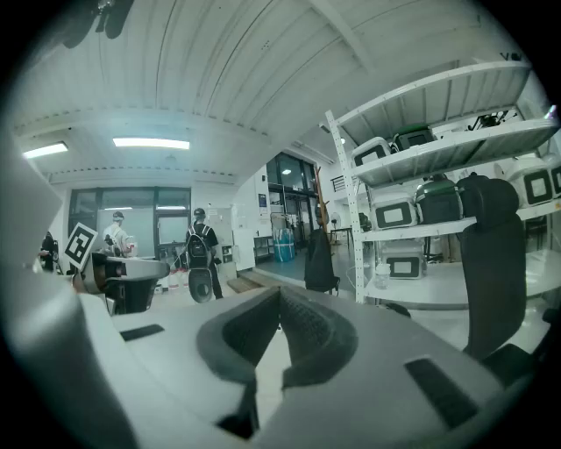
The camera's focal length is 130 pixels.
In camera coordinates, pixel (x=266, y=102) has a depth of 1460 millimeters.
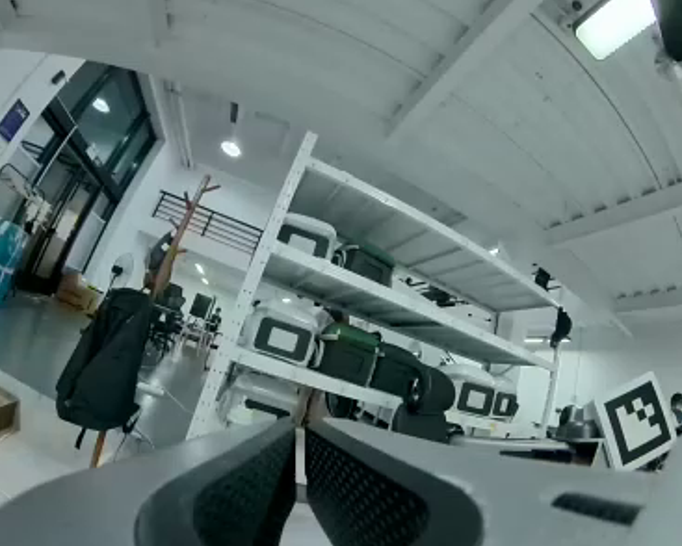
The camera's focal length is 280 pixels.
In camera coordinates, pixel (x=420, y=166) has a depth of 2252 millimeters.
